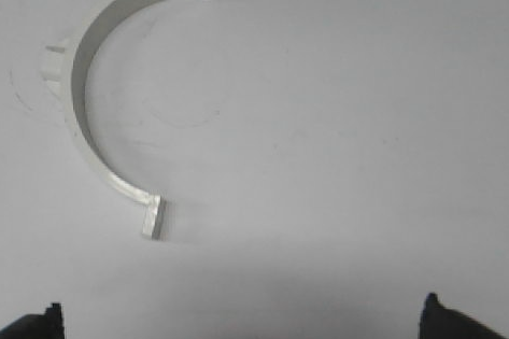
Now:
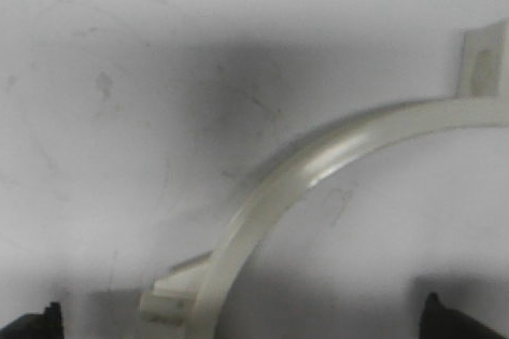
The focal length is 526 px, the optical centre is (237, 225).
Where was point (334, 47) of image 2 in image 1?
out of view
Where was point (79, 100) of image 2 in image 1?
out of view
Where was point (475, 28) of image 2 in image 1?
out of view
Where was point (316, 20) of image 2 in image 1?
out of view
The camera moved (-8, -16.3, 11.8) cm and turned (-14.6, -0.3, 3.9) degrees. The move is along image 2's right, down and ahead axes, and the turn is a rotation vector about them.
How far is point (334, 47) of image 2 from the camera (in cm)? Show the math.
Match in image 1: out of view, so can't triangulate
Estimated depth ≈ 12.2 cm
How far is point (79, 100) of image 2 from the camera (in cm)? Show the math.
Match in image 1: out of view, so can't triangulate
Estimated depth ≈ 12.4 cm
